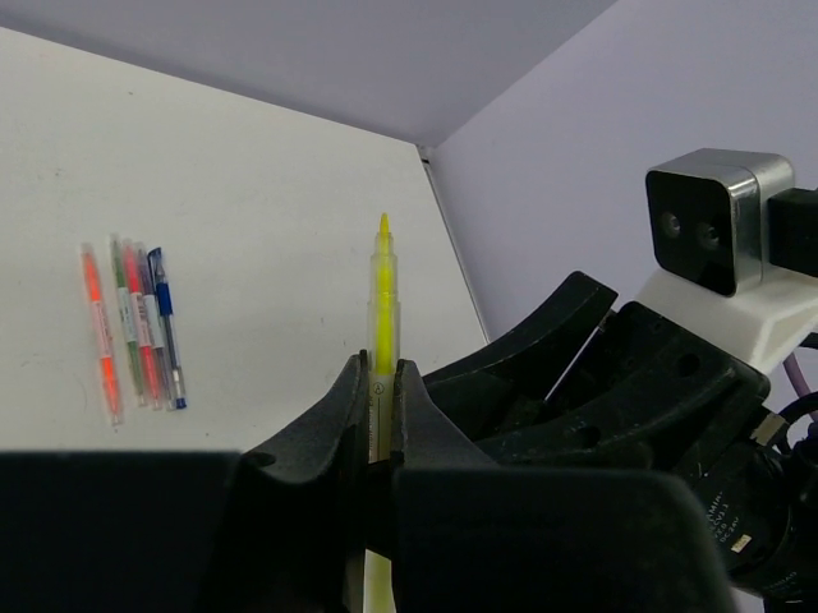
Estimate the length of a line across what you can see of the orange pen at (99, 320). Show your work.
Real size ≈ 15.3 cm
Opposite edges: (87, 245), (117, 423)
Size in the image = √((117 - 87)² + (423 - 245)²) = 181 px
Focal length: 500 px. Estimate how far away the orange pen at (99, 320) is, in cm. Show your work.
Distance from the camera = focal length · real size / size in the image = 500 · 15.3 / 181 = 42.3 cm
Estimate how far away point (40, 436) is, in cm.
35.2
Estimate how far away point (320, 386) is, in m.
0.53
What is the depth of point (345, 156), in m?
0.70
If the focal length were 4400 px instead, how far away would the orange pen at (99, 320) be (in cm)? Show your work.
Distance from the camera = focal length · real size / size in the image = 4400 · 15.3 / 181 = 371.9 cm
